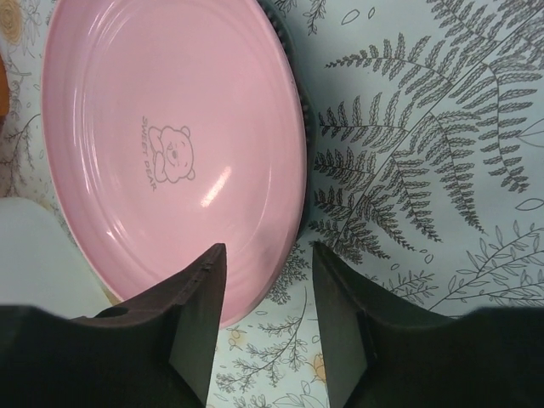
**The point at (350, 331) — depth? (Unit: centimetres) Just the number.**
7.1

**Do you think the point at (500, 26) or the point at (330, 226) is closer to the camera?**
point at (500, 26)

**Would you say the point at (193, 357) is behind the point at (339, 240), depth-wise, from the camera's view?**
nope

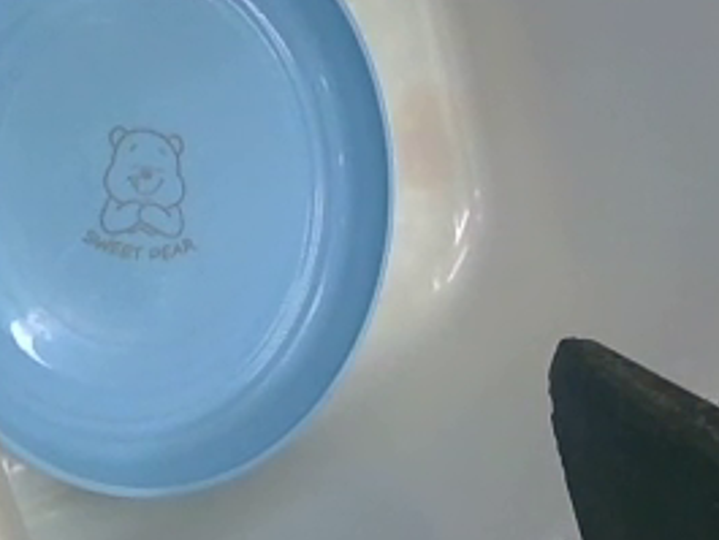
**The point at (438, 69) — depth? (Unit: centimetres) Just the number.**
46.0

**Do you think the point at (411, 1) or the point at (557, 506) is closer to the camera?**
point at (557, 506)

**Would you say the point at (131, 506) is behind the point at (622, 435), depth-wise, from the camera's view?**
yep

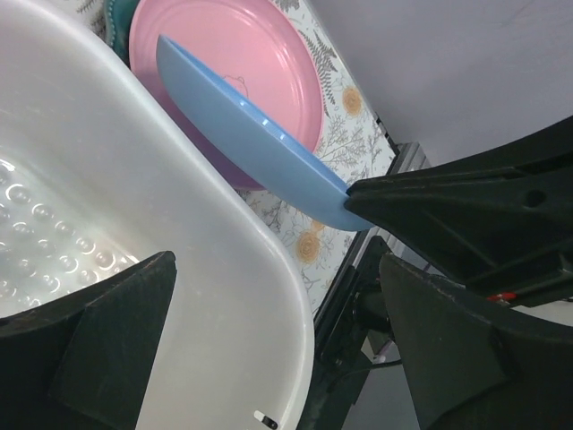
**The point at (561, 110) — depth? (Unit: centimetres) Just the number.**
44.3

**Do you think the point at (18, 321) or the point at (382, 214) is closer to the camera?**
point at (18, 321)

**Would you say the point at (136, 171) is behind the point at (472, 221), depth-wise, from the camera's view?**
yep

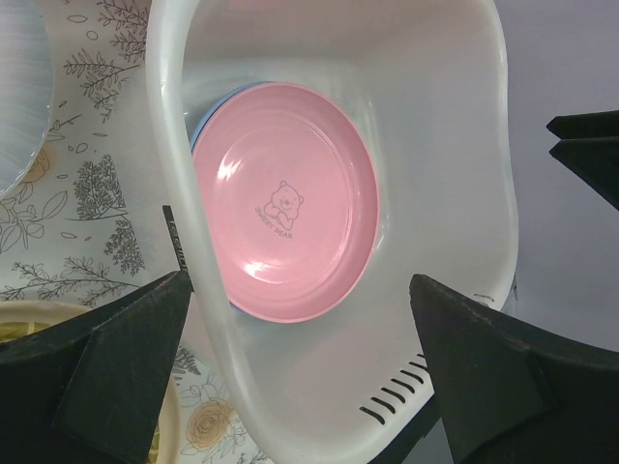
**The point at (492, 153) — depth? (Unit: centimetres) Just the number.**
37.1

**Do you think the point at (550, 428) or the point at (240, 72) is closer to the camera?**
point at (550, 428)

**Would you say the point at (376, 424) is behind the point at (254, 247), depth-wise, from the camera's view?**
nope

